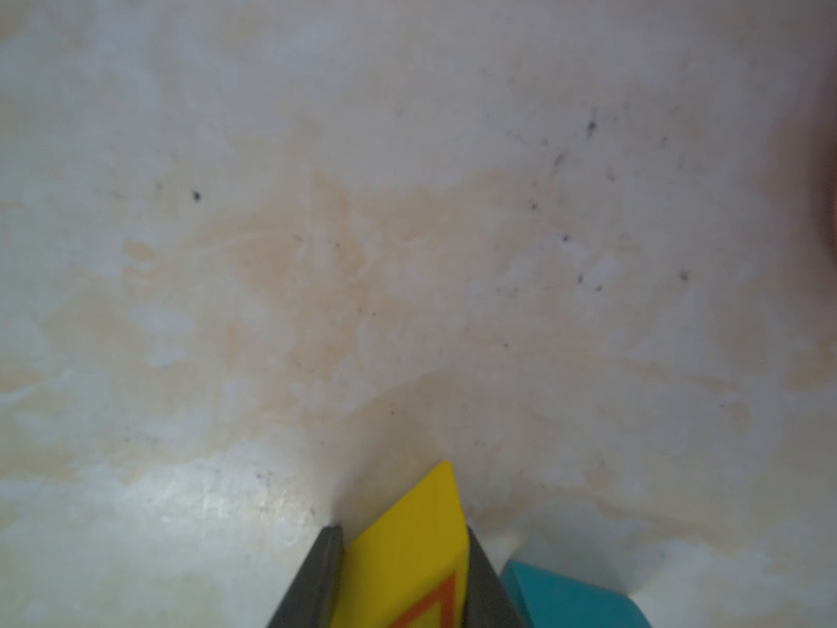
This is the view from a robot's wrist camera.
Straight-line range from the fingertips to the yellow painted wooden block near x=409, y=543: 15 millimetres.
